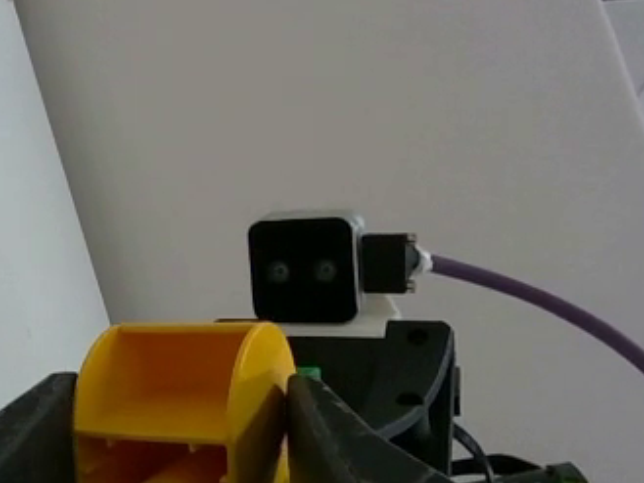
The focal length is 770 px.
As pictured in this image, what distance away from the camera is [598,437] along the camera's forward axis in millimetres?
729

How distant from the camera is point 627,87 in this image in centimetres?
75.7

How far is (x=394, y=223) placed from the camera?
763 millimetres

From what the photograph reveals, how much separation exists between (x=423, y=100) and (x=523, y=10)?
4.83 inches

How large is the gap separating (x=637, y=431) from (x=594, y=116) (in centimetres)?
29.3

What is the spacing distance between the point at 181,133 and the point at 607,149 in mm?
411

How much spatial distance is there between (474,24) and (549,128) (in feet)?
0.402

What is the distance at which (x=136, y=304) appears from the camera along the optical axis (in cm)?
78.0

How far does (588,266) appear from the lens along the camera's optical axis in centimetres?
74.4

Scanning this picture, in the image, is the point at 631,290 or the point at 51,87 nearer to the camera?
the point at 631,290

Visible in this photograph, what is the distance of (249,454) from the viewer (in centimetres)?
13.0

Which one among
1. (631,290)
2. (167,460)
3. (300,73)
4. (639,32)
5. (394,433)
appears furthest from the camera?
(639,32)

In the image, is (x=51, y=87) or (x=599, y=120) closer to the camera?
(x=599, y=120)

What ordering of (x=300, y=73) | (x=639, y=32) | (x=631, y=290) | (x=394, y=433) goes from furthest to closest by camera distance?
1. (x=639, y=32)
2. (x=300, y=73)
3. (x=631, y=290)
4. (x=394, y=433)

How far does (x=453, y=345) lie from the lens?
0.251 metres

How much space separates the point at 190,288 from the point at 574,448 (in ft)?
1.308

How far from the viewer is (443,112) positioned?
2.524ft

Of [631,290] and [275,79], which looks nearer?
[631,290]

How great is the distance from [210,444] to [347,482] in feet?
0.168

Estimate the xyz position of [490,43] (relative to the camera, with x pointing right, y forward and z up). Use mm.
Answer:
(157, 771, 186)

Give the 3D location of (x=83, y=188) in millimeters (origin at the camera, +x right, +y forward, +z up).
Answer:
(-254, 797, 57)

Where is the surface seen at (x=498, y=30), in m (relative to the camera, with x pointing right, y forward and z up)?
(0.164, 0.771, 0.199)

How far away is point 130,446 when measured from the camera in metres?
0.132
